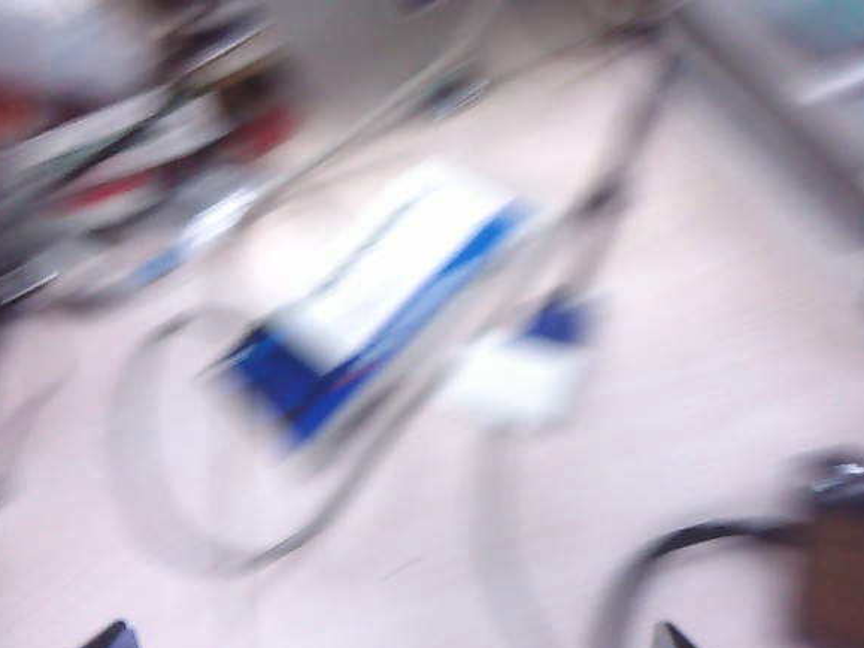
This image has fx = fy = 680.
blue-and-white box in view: Yes.
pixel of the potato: Potato not visible.
